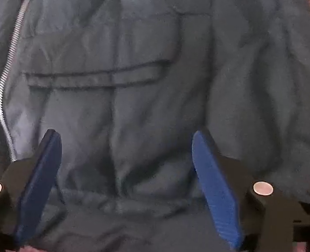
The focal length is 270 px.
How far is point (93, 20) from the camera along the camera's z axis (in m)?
0.22

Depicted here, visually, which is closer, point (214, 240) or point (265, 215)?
point (265, 215)

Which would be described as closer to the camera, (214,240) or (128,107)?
(214,240)

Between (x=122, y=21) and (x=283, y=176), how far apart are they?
172 mm

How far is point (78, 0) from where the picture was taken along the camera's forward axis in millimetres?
231

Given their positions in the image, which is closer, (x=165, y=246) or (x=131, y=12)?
(x=165, y=246)

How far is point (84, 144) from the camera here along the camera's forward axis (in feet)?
0.70

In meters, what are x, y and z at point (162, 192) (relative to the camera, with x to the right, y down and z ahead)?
(0.006, 0.050, 0.200)

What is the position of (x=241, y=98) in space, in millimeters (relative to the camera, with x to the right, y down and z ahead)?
(59, -17, 178)

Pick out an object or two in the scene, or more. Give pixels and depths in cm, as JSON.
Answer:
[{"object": "jacket", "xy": [127, 27], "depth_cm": 21.2}]

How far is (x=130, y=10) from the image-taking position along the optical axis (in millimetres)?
217

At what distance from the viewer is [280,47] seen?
0.572 feet

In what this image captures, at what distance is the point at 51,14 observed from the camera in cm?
23.8

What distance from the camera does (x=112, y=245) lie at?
0.675ft

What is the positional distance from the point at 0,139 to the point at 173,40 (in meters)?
0.20

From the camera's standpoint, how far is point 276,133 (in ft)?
0.55

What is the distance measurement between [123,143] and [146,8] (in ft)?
0.37

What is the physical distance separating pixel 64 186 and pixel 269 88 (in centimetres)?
18.6
